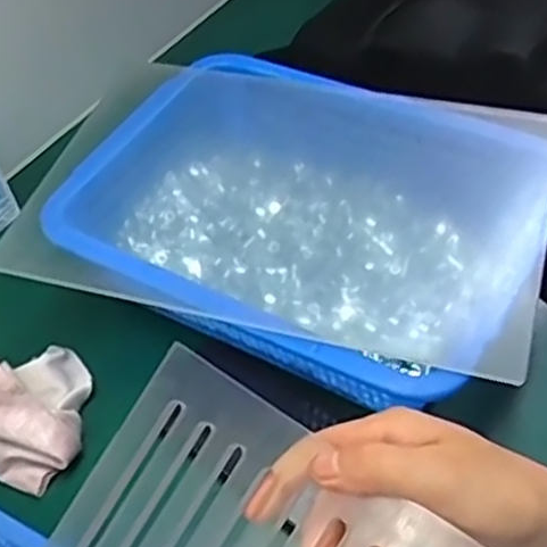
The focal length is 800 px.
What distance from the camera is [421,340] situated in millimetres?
556

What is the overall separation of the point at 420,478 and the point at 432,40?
1.521 feet

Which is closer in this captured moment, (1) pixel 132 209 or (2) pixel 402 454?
(2) pixel 402 454

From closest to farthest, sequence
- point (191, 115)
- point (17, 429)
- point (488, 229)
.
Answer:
1. point (17, 429)
2. point (488, 229)
3. point (191, 115)

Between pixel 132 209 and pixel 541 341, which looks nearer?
pixel 541 341

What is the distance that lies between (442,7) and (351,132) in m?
0.14

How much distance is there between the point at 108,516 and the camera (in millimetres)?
412

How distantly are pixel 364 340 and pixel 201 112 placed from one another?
0.783ft

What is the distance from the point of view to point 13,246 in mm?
523

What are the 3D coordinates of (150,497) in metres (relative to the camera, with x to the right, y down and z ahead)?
(-0.062, 0.113, 0.399)

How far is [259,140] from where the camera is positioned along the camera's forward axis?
2.126 ft

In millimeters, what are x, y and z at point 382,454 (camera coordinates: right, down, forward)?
(44, 73, 323)

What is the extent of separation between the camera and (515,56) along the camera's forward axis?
0.63 m

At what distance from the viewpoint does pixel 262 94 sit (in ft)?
2.05

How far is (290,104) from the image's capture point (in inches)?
24.47

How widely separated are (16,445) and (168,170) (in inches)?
9.61

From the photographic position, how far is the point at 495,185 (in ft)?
1.81

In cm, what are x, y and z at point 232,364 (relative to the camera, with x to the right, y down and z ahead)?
(-2.9, 6.5, 57.0)

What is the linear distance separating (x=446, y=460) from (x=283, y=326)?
0.530ft

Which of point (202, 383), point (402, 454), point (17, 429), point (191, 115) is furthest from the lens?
point (191, 115)

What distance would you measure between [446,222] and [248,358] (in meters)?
0.18

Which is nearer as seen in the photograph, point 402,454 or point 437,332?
point 402,454

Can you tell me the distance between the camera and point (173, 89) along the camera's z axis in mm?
642
